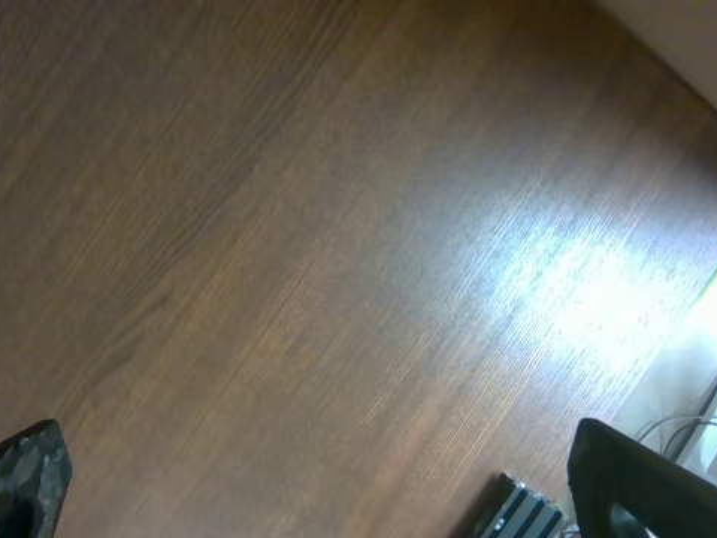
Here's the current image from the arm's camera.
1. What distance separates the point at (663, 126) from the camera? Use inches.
16.6 in
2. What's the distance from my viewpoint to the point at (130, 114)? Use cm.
33.3 cm
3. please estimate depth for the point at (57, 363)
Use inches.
13.5 in
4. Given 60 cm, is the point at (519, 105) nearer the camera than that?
yes
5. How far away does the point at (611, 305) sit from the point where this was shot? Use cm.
43.2 cm
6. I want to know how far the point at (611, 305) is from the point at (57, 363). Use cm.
45.1 cm
